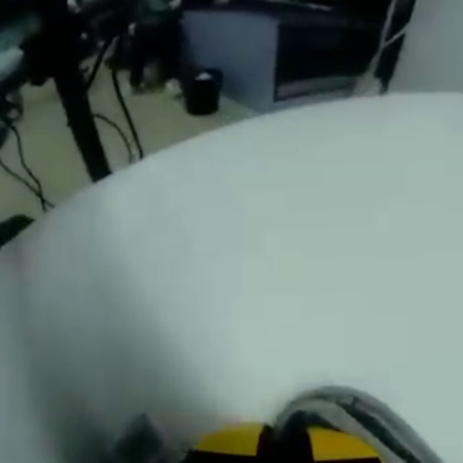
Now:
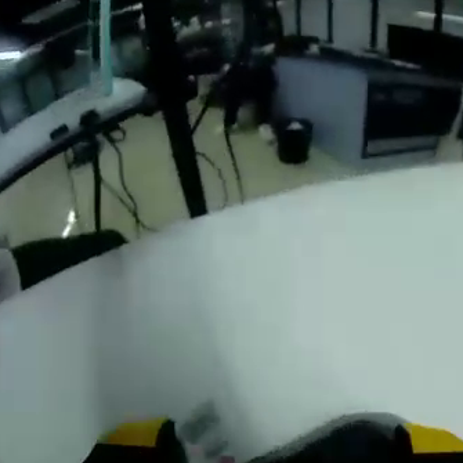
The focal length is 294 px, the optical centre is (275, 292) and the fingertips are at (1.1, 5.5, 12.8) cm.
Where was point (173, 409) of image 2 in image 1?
[108, 418]
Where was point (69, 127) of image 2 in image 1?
out of view
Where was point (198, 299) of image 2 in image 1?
[105, 276]
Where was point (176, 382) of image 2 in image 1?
[102, 380]
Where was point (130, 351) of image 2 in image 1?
[49, 354]
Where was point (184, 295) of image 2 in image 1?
[89, 275]
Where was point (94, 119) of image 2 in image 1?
out of view
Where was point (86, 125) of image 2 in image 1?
out of view
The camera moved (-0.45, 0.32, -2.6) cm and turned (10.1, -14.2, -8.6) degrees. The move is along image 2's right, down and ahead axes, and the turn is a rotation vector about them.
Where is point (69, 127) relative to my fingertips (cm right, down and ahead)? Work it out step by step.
In image 1: out of view, so can't triangulate
Estimated depth ~ 15.4 cm
Right of the camera ~ -15.5 cm
Down from the camera ~ -12.4 cm
From the fingertips = (right, down, depth) - fingertips = (-15.5, -12.4, 15.4) - (1.1, 5.5, 12.8) = (-16.6, -17.9, 2.6) cm
Between the fingers? no
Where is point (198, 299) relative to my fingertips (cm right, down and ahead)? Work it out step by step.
In image 1: (105, 276)
Lens distortion: too large to triangulate
Estimated depth ~ 20.9 cm
Right of the camera = (x - centre x) * depth / focal length = (198 - 275) * 20.9 / 294 = -5.5 cm
Down from the camera = (y - centre y) * depth / focal length = (299 - 292) * 20.9 / 294 = 0.5 cm
From the fingertips = (right, down, depth) - fingertips = (-5.5, 0.5, 20.9) - (1.1, 5.5, 12.8) = (-6.6, -5.0, 8.1) cm
Between the fingers? no
